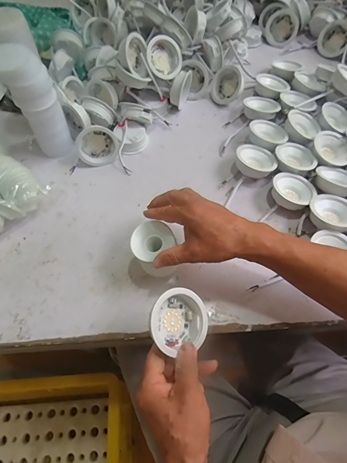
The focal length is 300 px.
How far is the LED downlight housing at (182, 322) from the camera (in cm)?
34.7
